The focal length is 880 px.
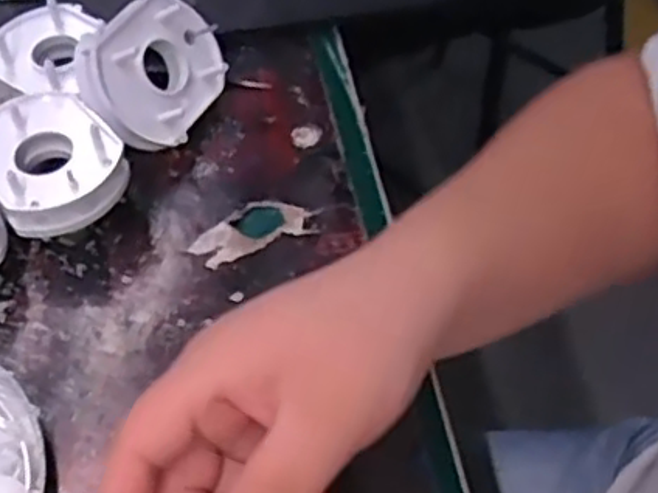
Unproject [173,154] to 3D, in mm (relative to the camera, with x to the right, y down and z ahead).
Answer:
(-75, -44, 416)

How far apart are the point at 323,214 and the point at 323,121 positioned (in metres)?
0.057

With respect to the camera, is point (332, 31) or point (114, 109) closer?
point (114, 109)

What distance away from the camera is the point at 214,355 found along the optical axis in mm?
259

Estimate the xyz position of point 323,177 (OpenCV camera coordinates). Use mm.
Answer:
(-3, -32, 412)

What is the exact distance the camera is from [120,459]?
247 mm

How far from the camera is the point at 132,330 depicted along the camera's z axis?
0.359 m

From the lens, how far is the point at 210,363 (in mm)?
257

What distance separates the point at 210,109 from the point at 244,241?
8.1cm

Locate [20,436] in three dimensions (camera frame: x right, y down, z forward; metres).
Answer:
(-0.118, 0.072, 0.329)

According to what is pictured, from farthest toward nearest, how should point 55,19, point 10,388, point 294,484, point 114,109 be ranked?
point 55,19
point 114,109
point 10,388
point 294,484

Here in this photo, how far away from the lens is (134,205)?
400 millimetres

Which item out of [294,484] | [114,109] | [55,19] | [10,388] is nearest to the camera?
[294,484]

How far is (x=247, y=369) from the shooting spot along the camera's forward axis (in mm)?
254

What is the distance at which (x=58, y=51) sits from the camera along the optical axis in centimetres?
42.8

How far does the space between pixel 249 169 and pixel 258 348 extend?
6.59 inches

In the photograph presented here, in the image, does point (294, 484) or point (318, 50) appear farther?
point (318, 50)

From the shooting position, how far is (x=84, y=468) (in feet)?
1.070

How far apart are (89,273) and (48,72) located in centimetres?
10.0

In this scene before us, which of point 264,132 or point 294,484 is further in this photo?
point 264,132

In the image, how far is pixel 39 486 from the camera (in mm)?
313

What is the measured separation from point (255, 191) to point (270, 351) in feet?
0.513
